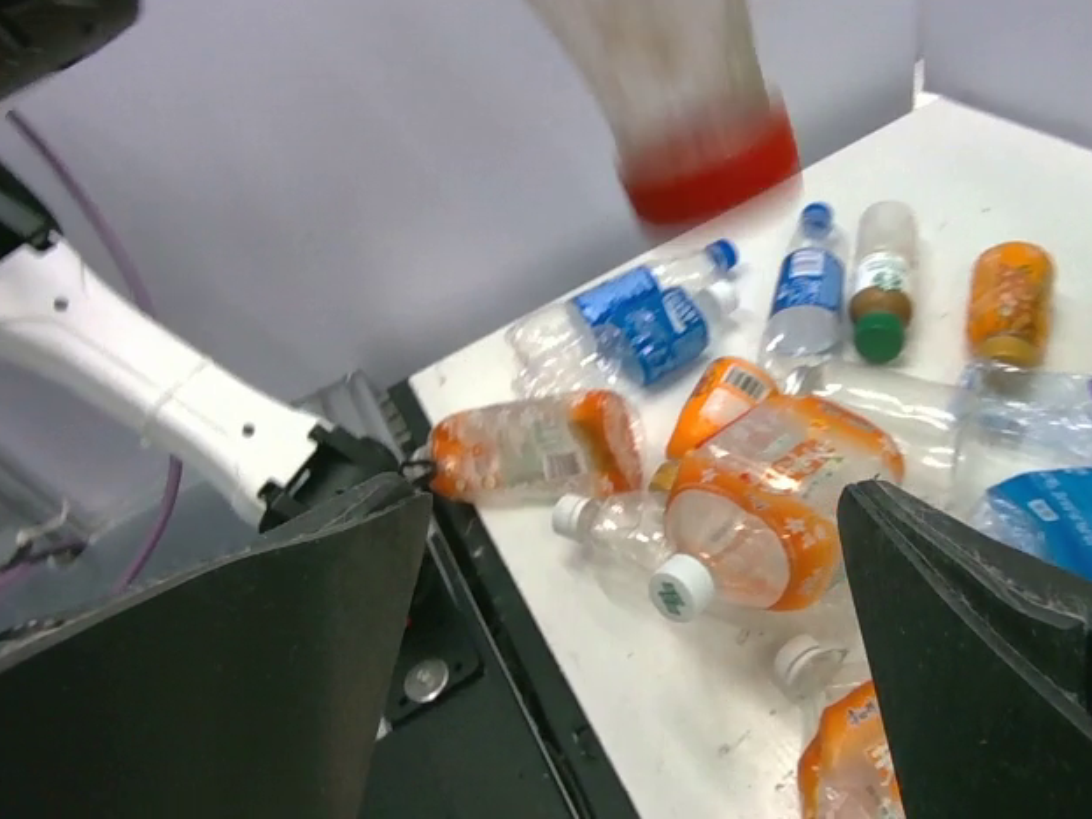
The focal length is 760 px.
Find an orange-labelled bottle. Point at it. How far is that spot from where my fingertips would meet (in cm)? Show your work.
Where the fingertips would meet: pixel (629, 490), depth ≈ 14.9 cm
Orange-labelled bottle: pixel (1008, 320), depth ≈ 55.8 cm
Forward = object depth - fingertip depth = 55.8 - 14.9 = 40.9 cm
Right of the fingertips ≈ 27.1 cm
Down from the fingertips ≈ -7.5 cm
Total distance = √(forward² + right² + down²) = √(40.9² + 27.1² + (-7.5)²) = 49.6 cm
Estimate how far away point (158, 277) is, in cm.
63.6
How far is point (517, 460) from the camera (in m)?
0.587
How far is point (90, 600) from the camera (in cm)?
63.4
